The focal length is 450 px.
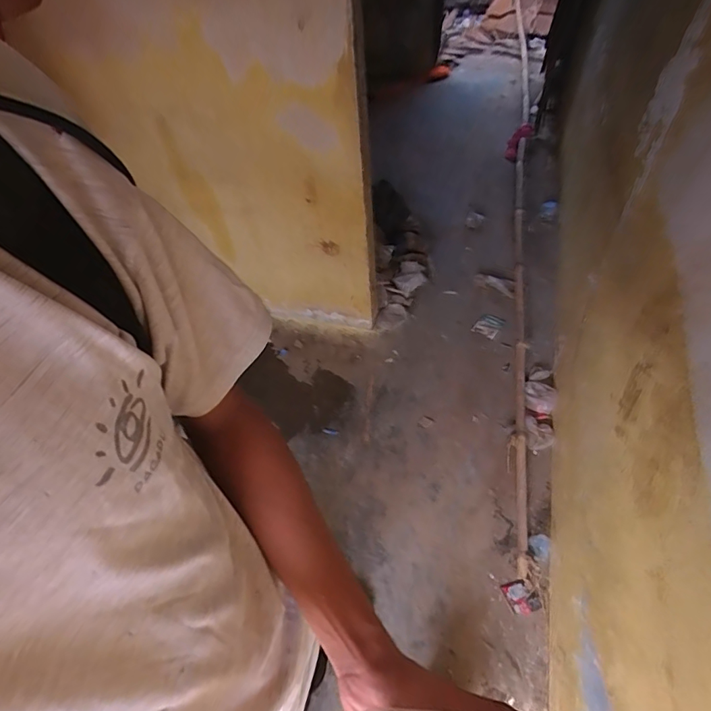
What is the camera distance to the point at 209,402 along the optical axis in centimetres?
37.8

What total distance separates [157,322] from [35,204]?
0.091 metres

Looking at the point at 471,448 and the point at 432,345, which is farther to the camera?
the point at 432,345

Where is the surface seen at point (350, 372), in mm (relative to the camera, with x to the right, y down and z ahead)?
(-20, 65, 1753)

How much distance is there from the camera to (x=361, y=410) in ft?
5.402

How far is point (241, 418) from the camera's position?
400 millimetres

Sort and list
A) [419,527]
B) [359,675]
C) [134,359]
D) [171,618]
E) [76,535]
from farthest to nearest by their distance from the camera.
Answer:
1. [419,527]
2. [359,675]
3. [171,618]
4. [134,359]
5. [76,535]

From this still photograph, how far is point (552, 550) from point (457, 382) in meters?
0.650

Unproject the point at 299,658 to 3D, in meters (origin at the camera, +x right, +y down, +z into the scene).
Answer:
(-0.051, 0.272, 0.402)

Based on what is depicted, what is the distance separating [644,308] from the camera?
983 mm

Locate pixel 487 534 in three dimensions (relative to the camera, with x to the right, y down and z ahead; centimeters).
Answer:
(40.7, 55.3, 137.9)

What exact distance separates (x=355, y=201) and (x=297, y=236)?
264 millimetres

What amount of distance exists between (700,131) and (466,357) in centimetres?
100.3

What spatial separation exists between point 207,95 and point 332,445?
113.7 centimetres

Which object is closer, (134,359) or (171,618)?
(134,359)

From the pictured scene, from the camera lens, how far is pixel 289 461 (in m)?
0.407

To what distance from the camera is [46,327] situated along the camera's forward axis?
18.8 cm

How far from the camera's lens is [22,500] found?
7.32 inches

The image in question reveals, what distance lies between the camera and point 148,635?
27.0 centimetres

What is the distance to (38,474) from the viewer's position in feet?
0.624

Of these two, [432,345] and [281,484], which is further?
[432,345]

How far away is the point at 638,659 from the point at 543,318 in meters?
1.214

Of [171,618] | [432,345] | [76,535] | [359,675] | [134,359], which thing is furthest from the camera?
[432,345]
